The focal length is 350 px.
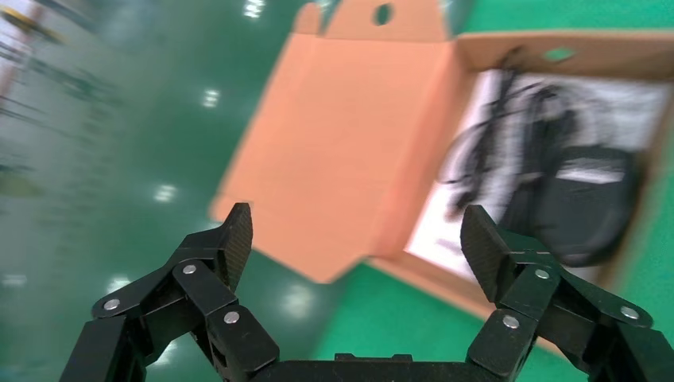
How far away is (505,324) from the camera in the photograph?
82 millimetres

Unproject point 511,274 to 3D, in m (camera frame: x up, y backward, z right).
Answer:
(-0.026, -0.114, 0.057)

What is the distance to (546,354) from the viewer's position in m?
0.263

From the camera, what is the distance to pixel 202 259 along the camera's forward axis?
11.3 centimetres

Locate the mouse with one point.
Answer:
(585,203)

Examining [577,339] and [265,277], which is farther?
[265,277]

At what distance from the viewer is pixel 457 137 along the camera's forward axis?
1.136 ft

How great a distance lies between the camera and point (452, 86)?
34.2 centimetres

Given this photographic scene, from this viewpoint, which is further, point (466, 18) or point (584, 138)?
point (466, 18)

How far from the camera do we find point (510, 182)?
12.17 inches

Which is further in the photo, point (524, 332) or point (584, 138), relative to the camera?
point (584, 138)

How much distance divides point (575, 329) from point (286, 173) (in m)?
0.333

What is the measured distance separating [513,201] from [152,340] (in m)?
0.291

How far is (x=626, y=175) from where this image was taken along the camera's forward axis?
9.93 inches

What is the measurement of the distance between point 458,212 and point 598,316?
9.47 inches

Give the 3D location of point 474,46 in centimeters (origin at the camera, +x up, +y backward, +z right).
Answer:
(13.7, -31.8, 12.7)

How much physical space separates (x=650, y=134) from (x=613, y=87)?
0.049 meters

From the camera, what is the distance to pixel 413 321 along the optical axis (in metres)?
0.323
